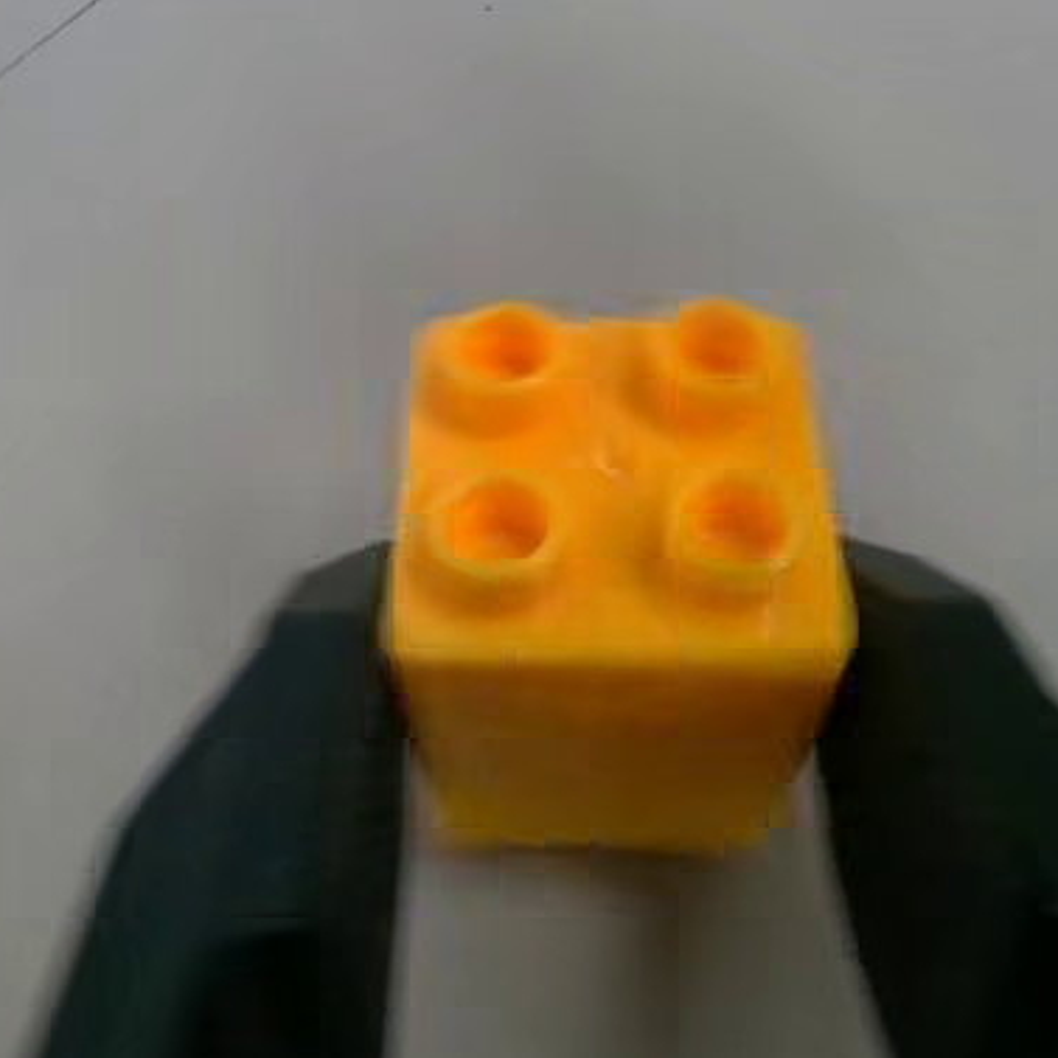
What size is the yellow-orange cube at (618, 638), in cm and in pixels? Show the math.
True size ≈ 4.5 cm
Edge pixels: (618, 321), (618, 846)
Size in pixels = 846 − 321 = 525 px
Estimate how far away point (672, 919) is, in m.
0.09
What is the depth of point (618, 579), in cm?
7.7
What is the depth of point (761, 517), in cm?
7.7
